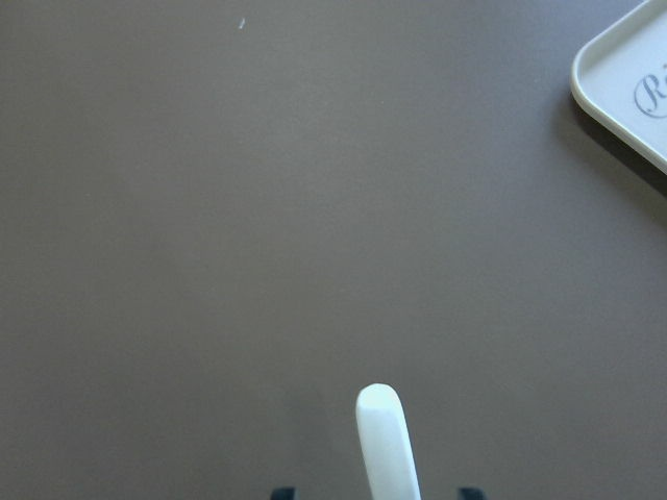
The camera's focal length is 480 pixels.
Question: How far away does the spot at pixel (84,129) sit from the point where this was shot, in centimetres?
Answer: About 32.6 cm from the camera.

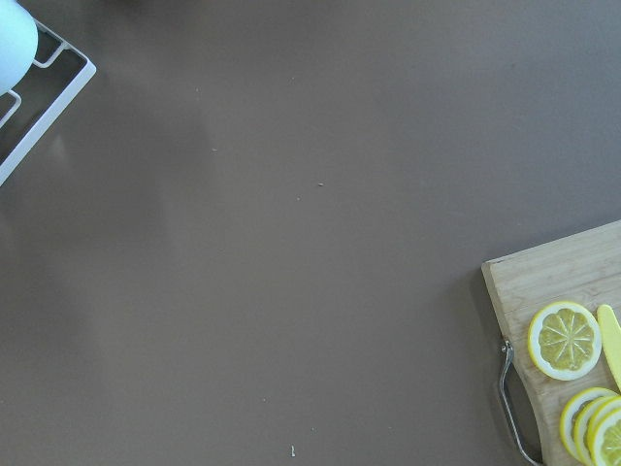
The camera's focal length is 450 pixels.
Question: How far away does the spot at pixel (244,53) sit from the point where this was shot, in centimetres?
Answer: About 37.2 cm from the camera.

